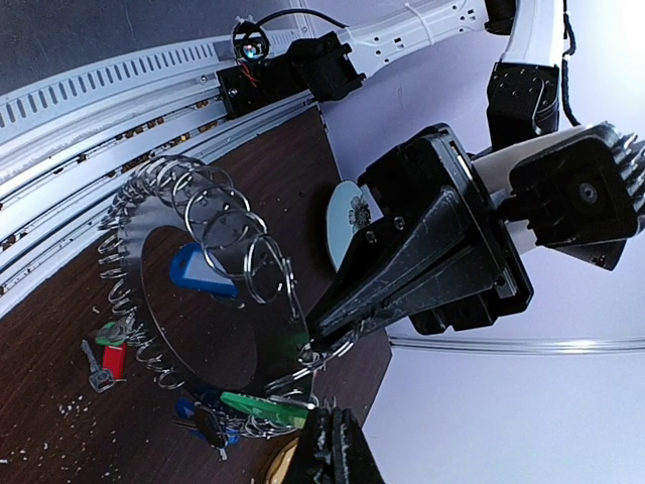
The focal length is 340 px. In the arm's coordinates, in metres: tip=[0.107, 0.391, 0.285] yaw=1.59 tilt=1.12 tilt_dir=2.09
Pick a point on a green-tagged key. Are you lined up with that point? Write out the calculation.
Green-tagged key: pixel (280, 413)
Where the gripper would land, going straight down: (273, 407)
Gap right in the picture ≈ 0.000 m
Gap up in the picture ≈ -0.001 m
Picture right, in the arm's axes = (cos(yaw), sin(yaw)) = (cos(1.59), sin(1.59)) = (-0.019, 1.000)
Picture up, in the arm's axes = (-sin(yaw), cos(yaw)) = (-1.000, -0.019)
Move = gap right * picture right + gap up * picture up = 0.000 * (-0.019, 1.000) + (-0.001) * (-1.000, -0.019) = (0.001, 0.000) m
Goal = tip + move = (0.107, 0.391) + (0.001, 0.000) = (0.108, 0.391) m
Distance to move = sqrt(0.001^2 + 0.000^2) = 0.001 m
Lined up (within 0.02 m)? 0.001 < 0.02, so yes
